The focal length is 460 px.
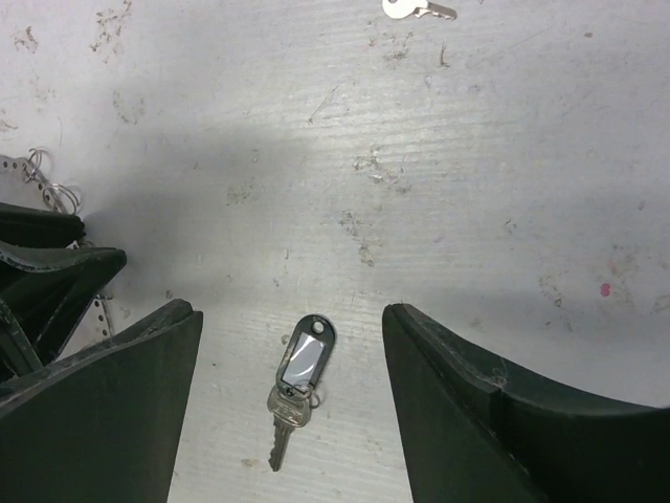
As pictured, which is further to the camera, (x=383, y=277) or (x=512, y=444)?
(x=383, y=277)

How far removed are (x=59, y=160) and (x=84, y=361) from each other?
0.24 m

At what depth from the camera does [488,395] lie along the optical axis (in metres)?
0.07

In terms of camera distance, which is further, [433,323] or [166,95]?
[166,95]

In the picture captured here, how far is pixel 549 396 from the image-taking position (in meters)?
0.07

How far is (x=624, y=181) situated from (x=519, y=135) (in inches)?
1.70

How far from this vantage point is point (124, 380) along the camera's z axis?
0.277 ft

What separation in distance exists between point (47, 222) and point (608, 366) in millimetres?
289

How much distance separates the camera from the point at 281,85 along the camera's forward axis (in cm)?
22.5

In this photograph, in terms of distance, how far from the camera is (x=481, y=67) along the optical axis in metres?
0.20

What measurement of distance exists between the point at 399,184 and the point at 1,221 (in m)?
0.20

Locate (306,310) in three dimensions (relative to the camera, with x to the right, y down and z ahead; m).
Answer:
(-0.015, 0.031, 0.237)

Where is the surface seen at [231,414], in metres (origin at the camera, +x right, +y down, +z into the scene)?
(-0.060, 0.095, 0.261)

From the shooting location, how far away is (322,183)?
225mm

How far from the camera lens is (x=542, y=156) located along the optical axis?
0.20 metres

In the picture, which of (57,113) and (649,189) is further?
(57,113)

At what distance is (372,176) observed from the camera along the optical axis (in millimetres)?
218
